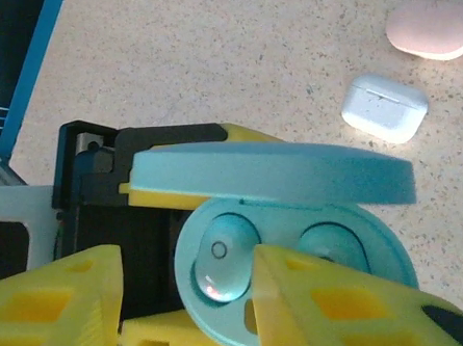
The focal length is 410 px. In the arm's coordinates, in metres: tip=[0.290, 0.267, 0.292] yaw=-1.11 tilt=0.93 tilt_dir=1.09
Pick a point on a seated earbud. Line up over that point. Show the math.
Seated earbud: pixel (223, 269)
Where the gripper would land: (225, 259)
Gap right in the image ≈ -0.001 m
Gap up in the image ≈ -0.003 m
Image right, in the arm's axes = (cos(yaw), sin(yaw)) = (cos(-1.11), sin(-1.11)) = (0.445, -0.896)
Image up, in the arm's axes = (-sin(yaw), cos(yaw)) = (0.896, 0.445)
Move = gap right × image right + gap up × image up = -0.001 × (0.445, -0.896) + (-0.003) × (0.896, 0.445) = (-0.003, 0.000) m
New position = tip + move = (0.290, 0.267) + (-0.003, 0.000) = (0.287, 0.267) m
Distance to move = √((-0.003)² + 0.000²) = 0.003 m
Lined up before the move (within 0.02 m)? 0.003 < 0.02, so yes
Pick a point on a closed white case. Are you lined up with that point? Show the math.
Closed white case: pixel (384, 107)
Where the gripper would land: (225, 259)
Gap right in the image ≈ -0.007 m (as if seen from straight overhead; perspective puts the point's pixel right of the landing spot)
Gap up in the image ≈ 0.090 m
Image right, in the arm's axes = (cos(yaw), sin(yaw)) = (cos(-1.11), sin(-1.11)) = (0.445, -0.896)
Image up, in the arm's axes = (-sin(yaw), cos(yaw)) = (0.896, 0.445)
Move = gap right × image right + gap up × image up = -0.007 × (0.445, -0.896) + 0.090 × (0.896, 0.445) = (0.078, 0.046) m
New position = tip + move = (0.290, 0.267) + (0.078, 0.046) = (0.368, 0.313) m
Distance to move = √(0.078² + 0.046²) = 0.091 m
Lined up (within 0.02 m)? 0.091 ≥ 0.02, so no
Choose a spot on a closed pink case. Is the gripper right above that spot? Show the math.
Closed pink case: pixel (431, 28)
Where the gripper would land: (225, 259)
Gap right in the image ≈ 0.034 m
Gap up in the image ≈ 0.142 m
Image right, in the arm's axes = (cos(yaw), sin(yaw)) = (cos(-1.11), sin(-1.11)) = (0.445, -0.896)
Image up, in the arm's axes = (-sin(yaw), cos(yaw)) = (0.896, 0.445)
Move = gap right × image right + gap up × image up = 0.034 × (0.445, -0.896) + 0.142 × (0.896, 0.445) = (0.142, 0.033) m
New position = tip + move = (0.290, 0.267) + (0.142, 0.033) = (0.432, 0.300) m
Distance to move = √(0.142² + 0.033²) = 0.146 m
Lined up (within 0.02 m)? 0.146 ≥ 0.02, so no
